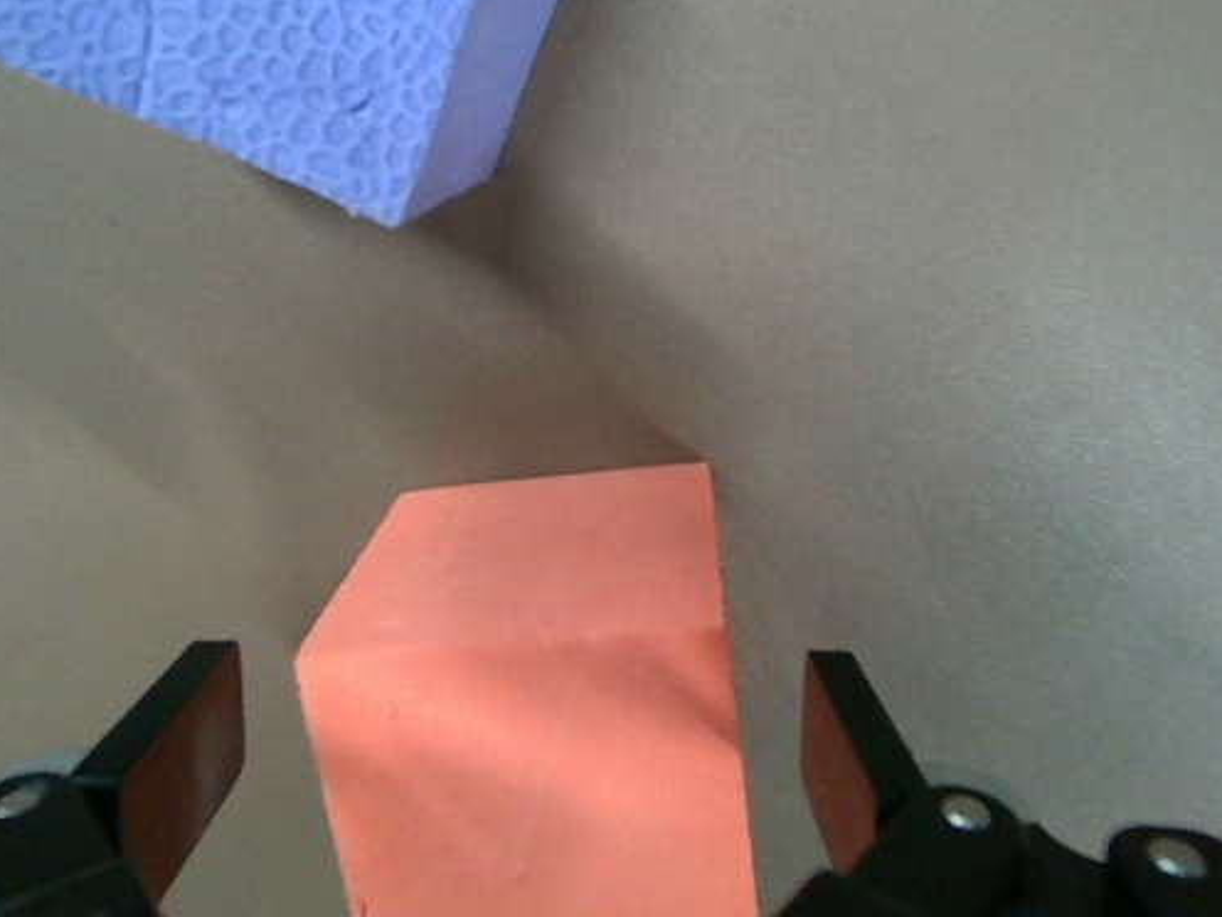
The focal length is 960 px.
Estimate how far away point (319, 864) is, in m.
0.218
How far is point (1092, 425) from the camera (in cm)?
17.8
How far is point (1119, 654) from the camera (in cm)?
18.9
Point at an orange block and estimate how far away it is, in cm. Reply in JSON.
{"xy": [513, 671], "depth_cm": 13.5}
